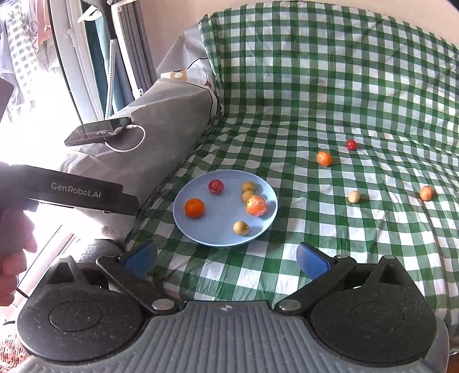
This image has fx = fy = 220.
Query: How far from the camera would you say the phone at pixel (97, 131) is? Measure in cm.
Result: about 36.5 centimeters
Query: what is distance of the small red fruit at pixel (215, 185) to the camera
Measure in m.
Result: about 0.430 meters
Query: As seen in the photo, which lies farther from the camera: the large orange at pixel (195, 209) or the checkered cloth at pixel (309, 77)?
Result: the checkered cloth
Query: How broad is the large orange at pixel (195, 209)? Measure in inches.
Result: about 1.5 inches
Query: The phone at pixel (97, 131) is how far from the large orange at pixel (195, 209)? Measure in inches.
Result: about 10.0 inches
